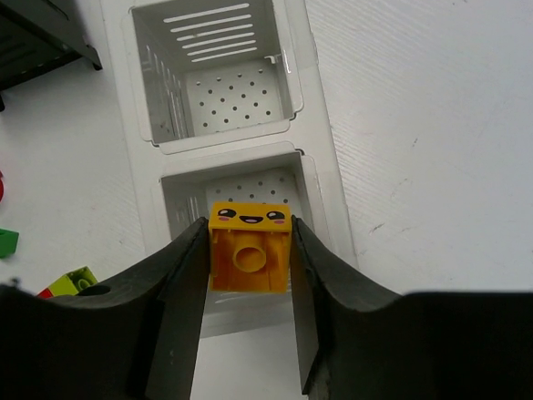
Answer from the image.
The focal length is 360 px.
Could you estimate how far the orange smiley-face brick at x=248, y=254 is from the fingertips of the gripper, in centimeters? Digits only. 1.6
